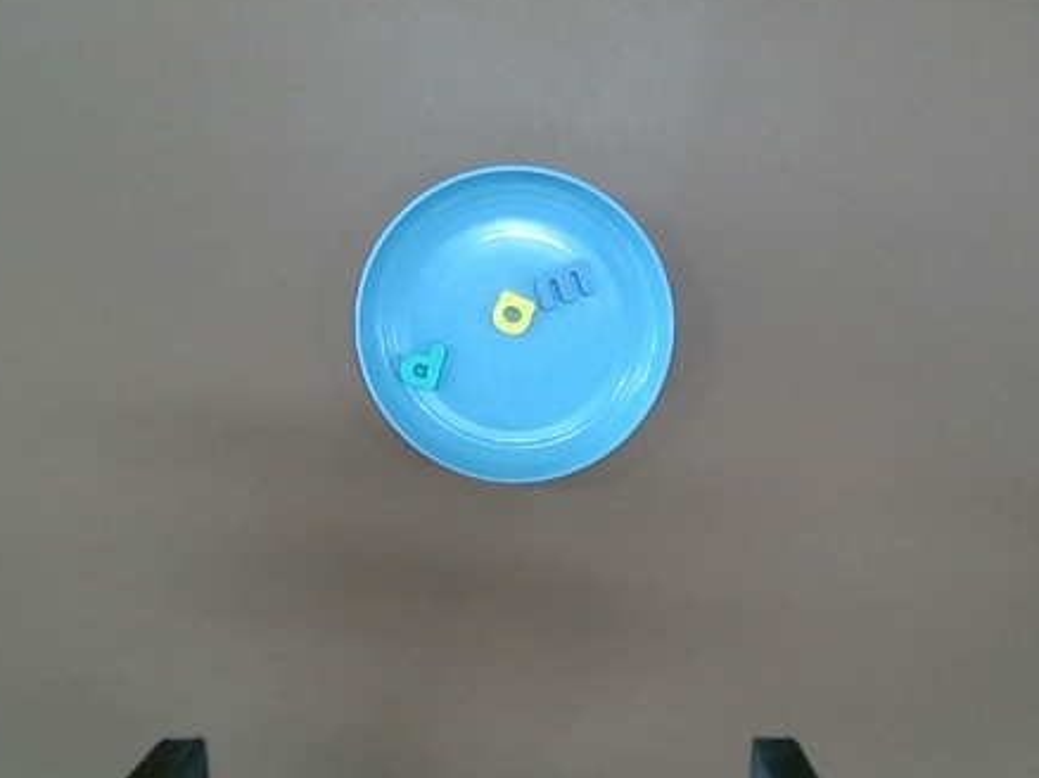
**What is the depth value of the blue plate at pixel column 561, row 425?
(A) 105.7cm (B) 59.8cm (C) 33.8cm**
(B) 59.8cm

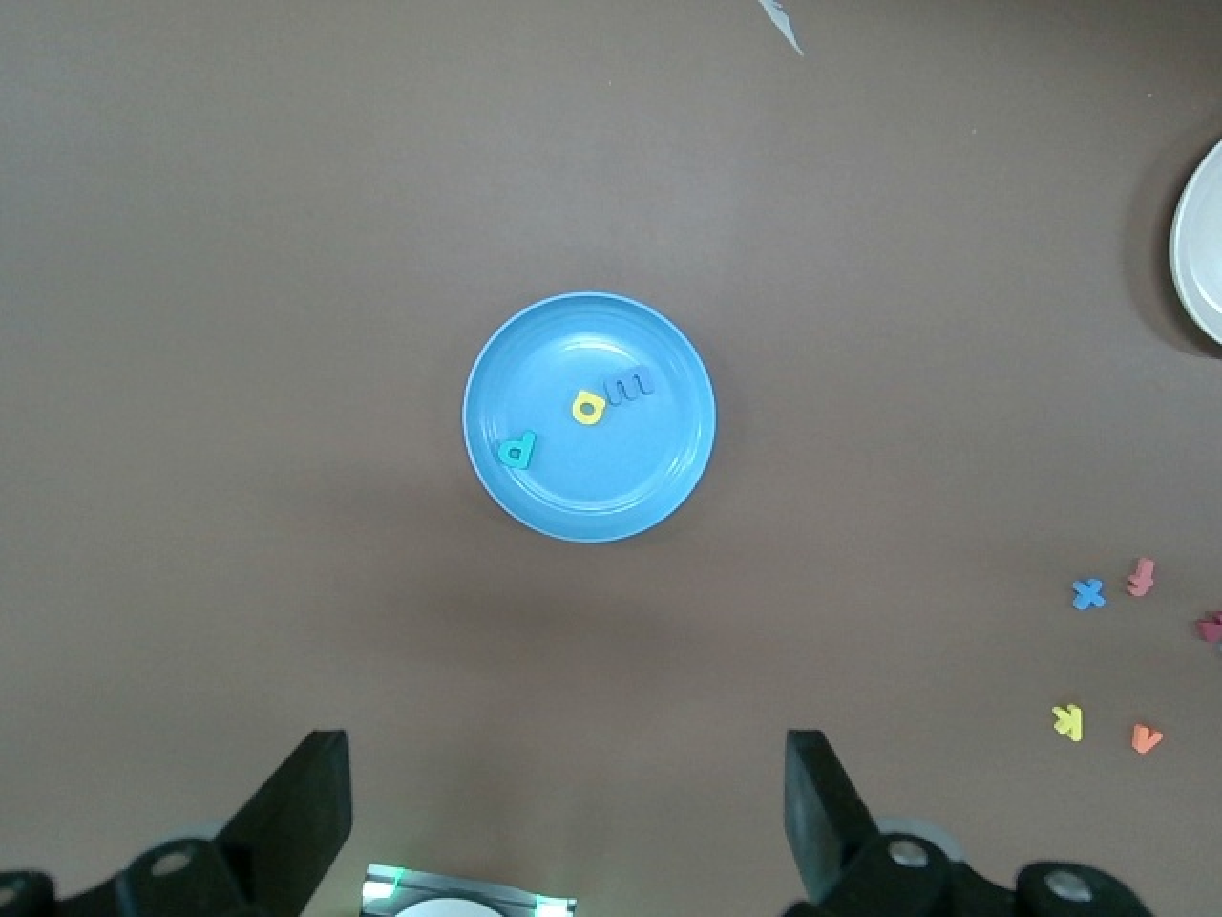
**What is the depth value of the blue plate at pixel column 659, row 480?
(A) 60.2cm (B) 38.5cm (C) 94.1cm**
(A) 60.2cm

